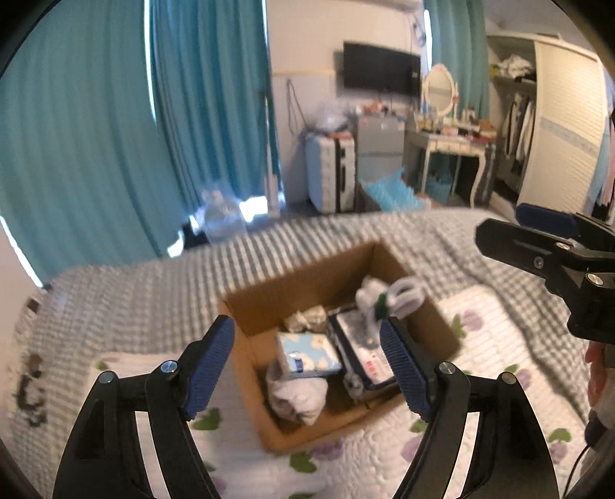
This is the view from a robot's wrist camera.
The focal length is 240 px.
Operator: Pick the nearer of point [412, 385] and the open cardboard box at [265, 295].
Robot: Point [412, 385]
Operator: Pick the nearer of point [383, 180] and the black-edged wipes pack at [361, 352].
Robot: The black-edged wipes pack at [361, 352]
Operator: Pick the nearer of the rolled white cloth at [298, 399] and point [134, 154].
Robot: The rolled white cloth at [298, 399]
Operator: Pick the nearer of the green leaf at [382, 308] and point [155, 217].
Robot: The green leaf at [382, 308]
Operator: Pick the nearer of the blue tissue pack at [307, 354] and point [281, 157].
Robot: The blue tissue pack at [307, 354]
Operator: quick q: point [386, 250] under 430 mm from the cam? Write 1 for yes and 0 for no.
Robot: 1
